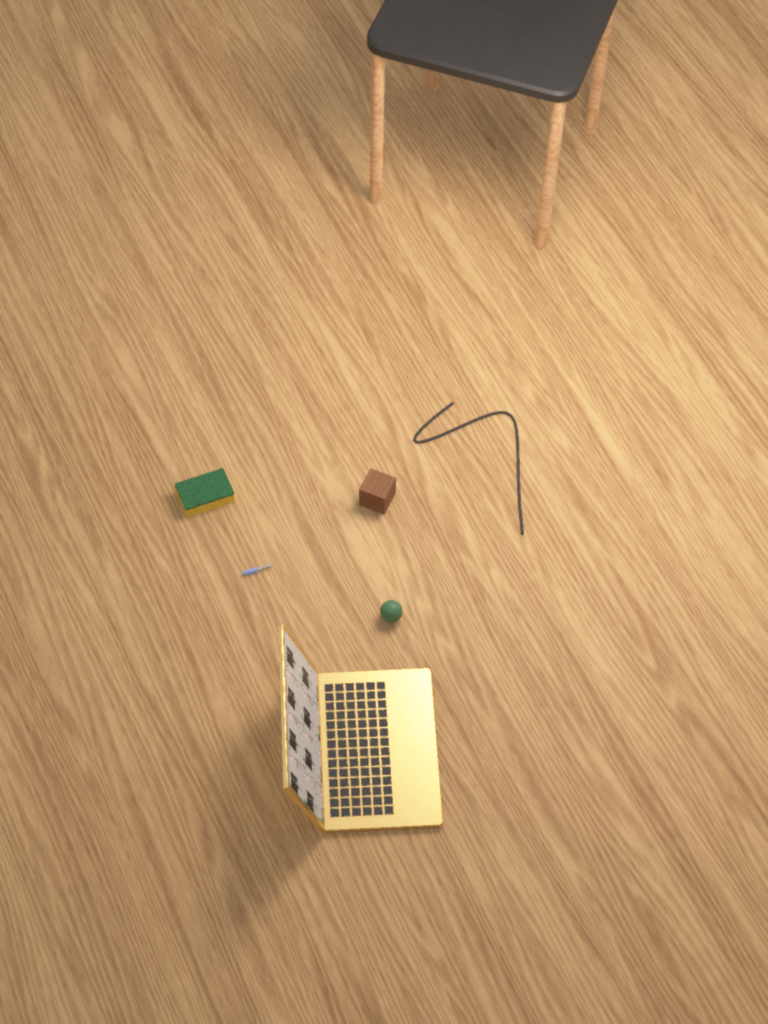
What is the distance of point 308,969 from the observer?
305.0cm

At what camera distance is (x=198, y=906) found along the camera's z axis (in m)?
3.109

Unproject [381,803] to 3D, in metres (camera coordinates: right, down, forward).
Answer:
(-0.004, 0.511, 3.205)

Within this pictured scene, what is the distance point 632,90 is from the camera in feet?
13.837

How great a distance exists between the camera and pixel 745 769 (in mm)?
3266

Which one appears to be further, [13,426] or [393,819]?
[13,426]

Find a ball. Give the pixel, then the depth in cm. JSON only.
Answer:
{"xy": [391, 611], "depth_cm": 339.0}

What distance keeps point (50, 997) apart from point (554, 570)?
1.212 metres

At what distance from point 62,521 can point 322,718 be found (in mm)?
667

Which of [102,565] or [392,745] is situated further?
[102,565]

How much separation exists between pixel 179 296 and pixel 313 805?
1236 mm

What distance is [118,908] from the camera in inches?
122.22

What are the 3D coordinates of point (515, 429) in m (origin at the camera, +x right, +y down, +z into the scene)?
(0.264, -0.166, 3.668)

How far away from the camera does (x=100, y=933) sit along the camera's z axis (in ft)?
10.104

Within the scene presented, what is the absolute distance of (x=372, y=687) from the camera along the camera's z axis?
333.2 centimetres

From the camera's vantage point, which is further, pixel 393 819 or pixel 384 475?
pixel 384 475

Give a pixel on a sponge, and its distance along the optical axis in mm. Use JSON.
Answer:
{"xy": [205, 492], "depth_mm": 3542}

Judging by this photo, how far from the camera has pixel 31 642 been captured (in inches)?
133.38

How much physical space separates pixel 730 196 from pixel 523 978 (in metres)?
1.855
